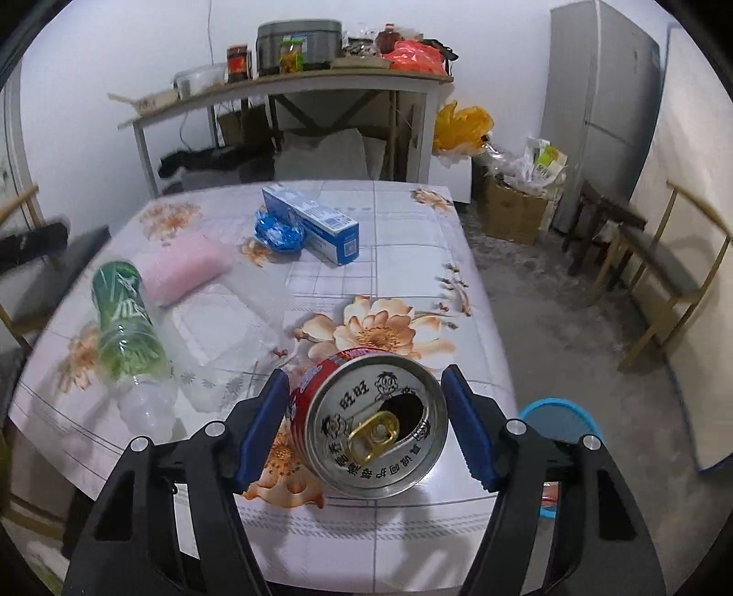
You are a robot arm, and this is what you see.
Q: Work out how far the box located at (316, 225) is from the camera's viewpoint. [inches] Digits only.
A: 12.3
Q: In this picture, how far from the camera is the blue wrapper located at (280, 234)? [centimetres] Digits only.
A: 31.1
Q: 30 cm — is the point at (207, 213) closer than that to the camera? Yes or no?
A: No.
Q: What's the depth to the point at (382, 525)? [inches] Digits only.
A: 5.2
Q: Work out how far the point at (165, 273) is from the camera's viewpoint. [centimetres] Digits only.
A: 26.2
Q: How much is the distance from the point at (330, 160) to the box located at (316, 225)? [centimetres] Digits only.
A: 106.0
